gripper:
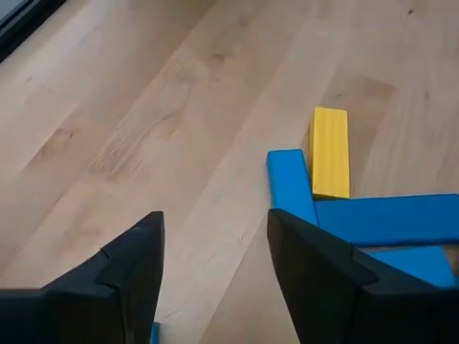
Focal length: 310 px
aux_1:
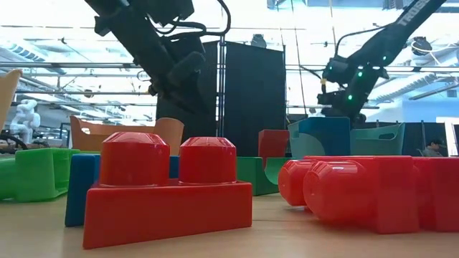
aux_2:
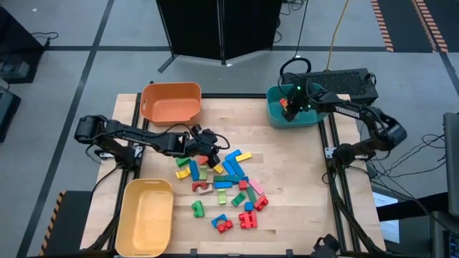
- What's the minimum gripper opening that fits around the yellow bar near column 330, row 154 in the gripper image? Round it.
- Approximately 3 centimetres
